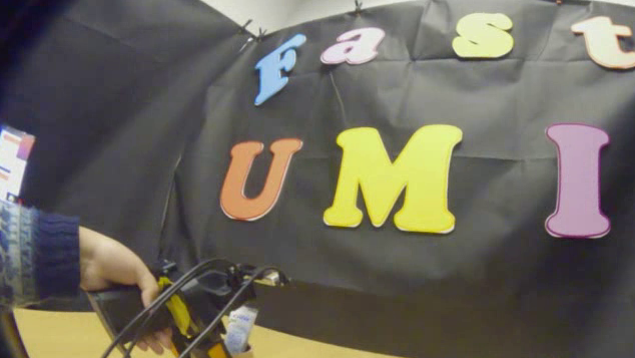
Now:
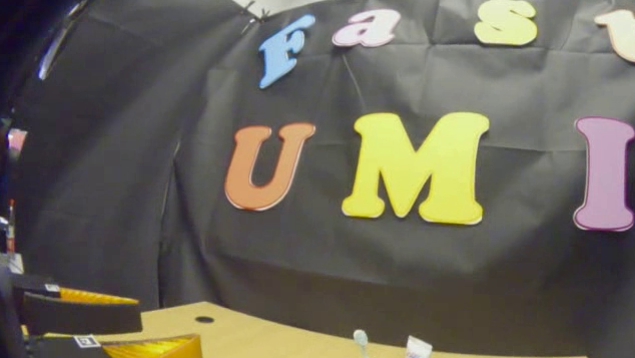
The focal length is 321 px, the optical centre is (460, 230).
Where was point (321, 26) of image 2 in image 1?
[311, 45]
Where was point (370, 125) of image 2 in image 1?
[350, 139]
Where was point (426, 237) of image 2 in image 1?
[400, 245]
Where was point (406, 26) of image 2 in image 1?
[388, 43]
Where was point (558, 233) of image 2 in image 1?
[530, 240]
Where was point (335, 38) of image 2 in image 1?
[323, 56]
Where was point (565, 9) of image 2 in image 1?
[543, 19]
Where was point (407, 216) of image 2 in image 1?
[383, 225]
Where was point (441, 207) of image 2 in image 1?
[415, 216]
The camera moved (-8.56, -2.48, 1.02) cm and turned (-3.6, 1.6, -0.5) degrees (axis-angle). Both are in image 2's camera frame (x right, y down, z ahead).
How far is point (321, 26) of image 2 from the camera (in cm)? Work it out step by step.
Match in image 1: (311, 45)
Lens distortion: too large to triangulate
Depth ≈ 90.6 cm
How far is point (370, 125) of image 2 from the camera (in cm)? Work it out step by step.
Match in image 1: (350, 139)
Lens distortion: too large to triangulate
Depth ≈ 82.3 cm
